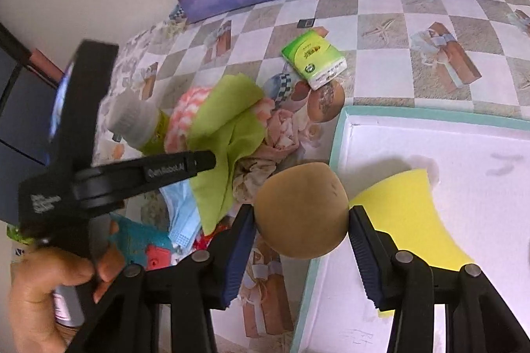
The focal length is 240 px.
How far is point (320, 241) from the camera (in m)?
0.107
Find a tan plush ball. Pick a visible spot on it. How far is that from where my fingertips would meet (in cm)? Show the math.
Where the fingertips would meet: pixel (301, 213), depth ≈ 12.9 cm
Tan plush ball: pixel (302, 206), depth ≈ 10.9 cm
Ahead = object depth - fingertip depth = 10.9 - 12.9 = -2.0 cm
Right of the fingertips ≈ 0.0 cm
Down from the fingertips ≈ -0.9 cm
Straight-line distance = √(ahead² + right² + down²) = √((-2.0)² + 0.0² + (-0.9)²) = 2.2 cm
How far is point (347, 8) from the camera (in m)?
0.291
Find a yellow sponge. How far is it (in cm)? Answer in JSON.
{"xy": [398, 206], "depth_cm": 15.3}
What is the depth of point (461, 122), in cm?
17.3
